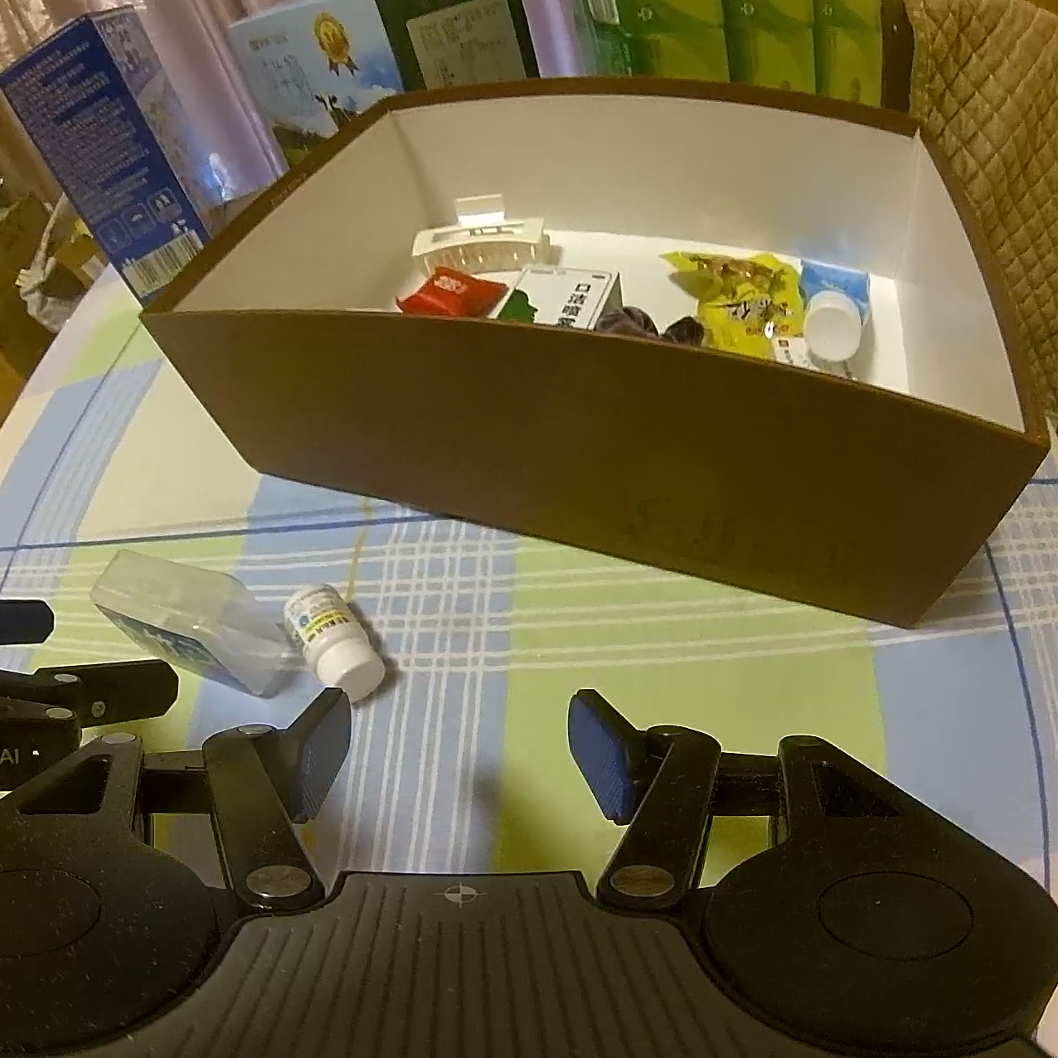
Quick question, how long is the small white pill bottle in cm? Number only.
5.2

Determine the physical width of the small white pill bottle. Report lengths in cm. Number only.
2.8

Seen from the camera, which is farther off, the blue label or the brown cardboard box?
blue label

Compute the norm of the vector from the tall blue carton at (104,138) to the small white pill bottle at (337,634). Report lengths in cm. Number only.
44.9

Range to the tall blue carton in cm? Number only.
35.3

